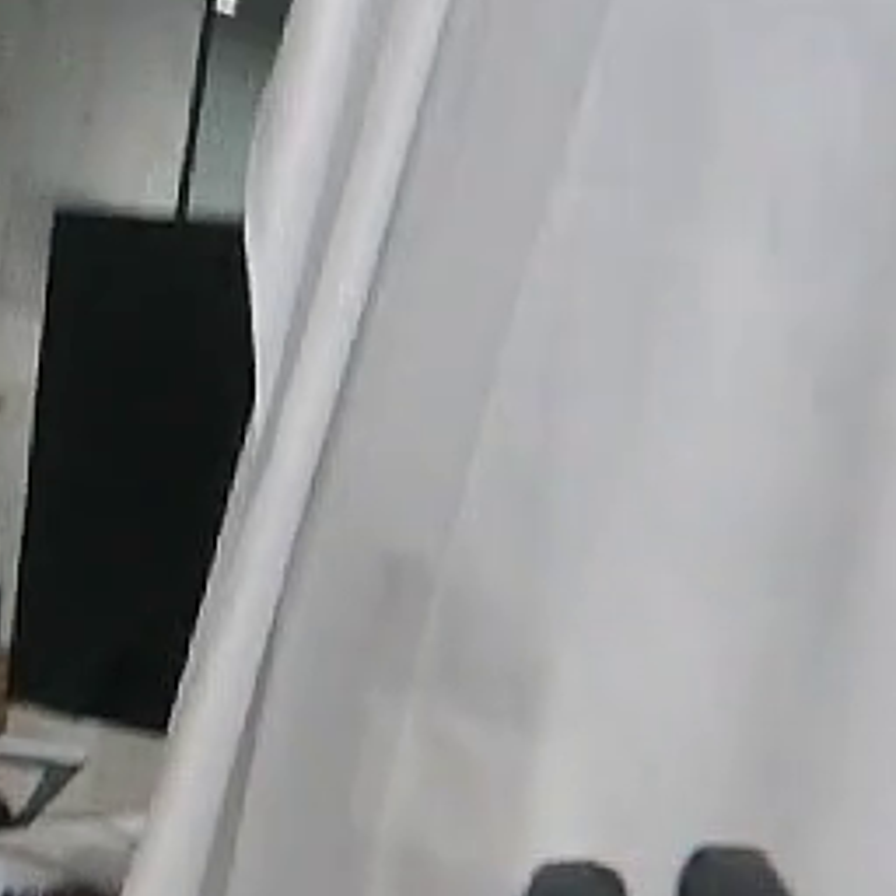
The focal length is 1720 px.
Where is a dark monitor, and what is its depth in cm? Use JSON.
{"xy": [148, 313], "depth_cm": 189.5}
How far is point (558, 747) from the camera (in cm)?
80.2
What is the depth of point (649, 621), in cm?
77.1
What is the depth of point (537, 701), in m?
0.810
